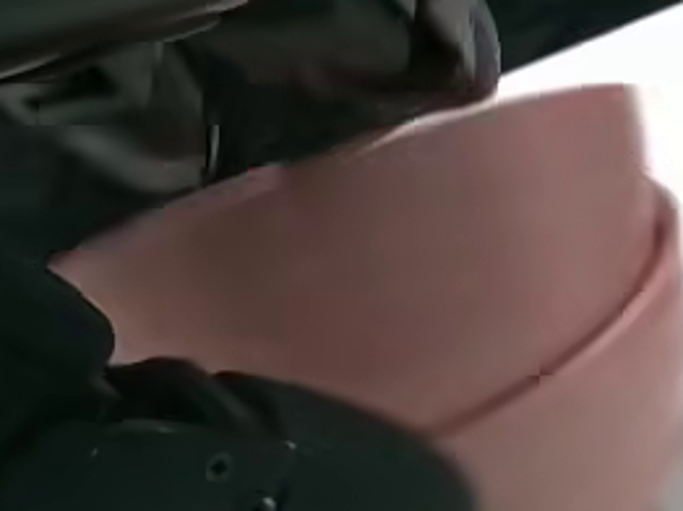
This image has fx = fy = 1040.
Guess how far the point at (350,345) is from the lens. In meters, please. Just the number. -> 0.14
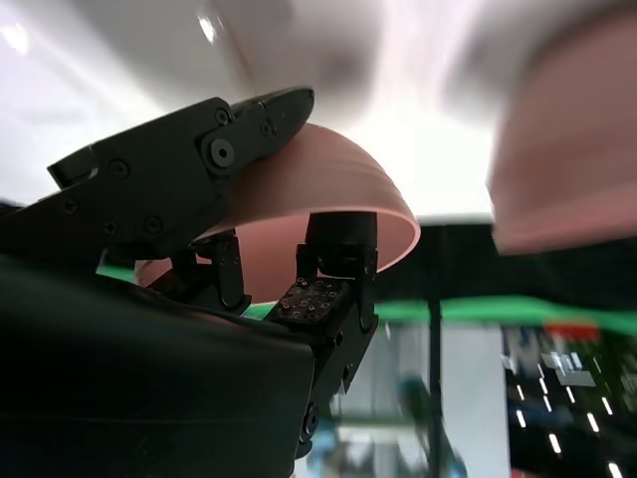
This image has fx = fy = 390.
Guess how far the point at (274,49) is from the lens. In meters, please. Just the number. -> 0.18
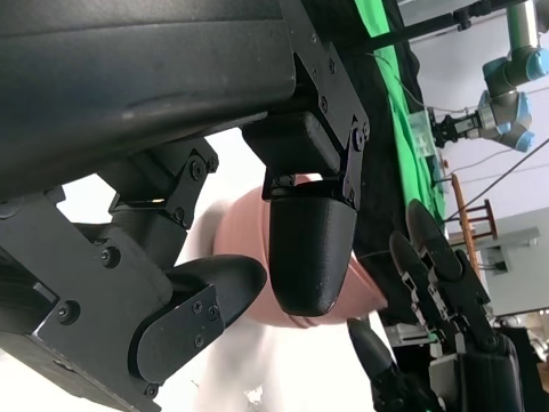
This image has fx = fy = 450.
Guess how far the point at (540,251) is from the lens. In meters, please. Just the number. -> 1.71
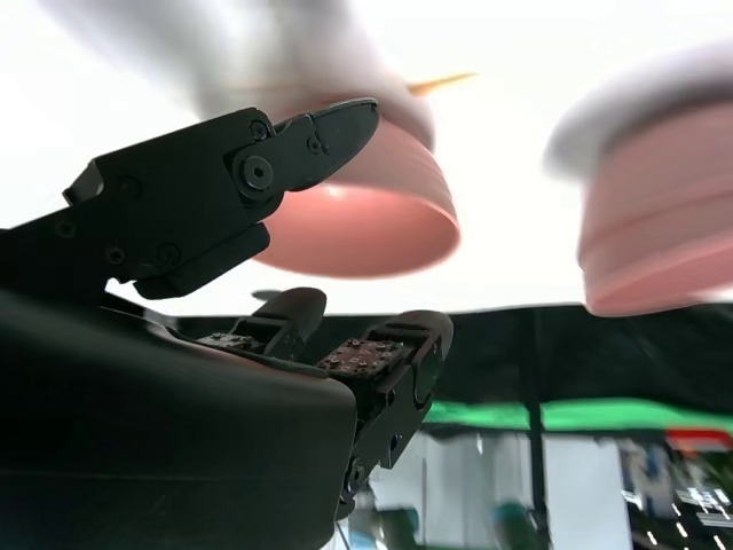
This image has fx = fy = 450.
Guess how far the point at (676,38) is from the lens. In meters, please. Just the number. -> 0.18
